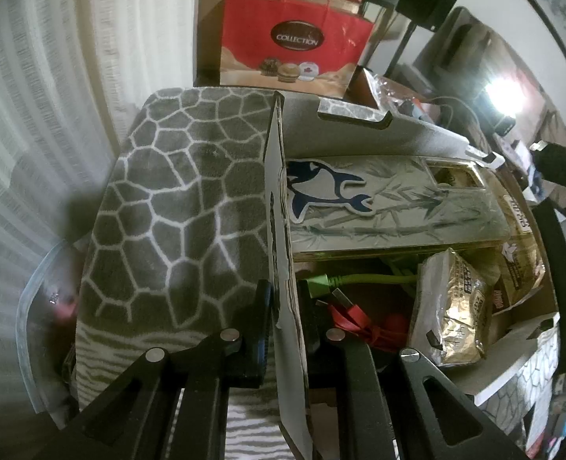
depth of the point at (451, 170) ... 14.9 cm
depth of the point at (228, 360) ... 6.9 cm
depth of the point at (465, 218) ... 11.9 cm
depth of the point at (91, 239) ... 12.7 cm
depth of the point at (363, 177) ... 14.1 cm
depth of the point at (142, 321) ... 11.4 cm
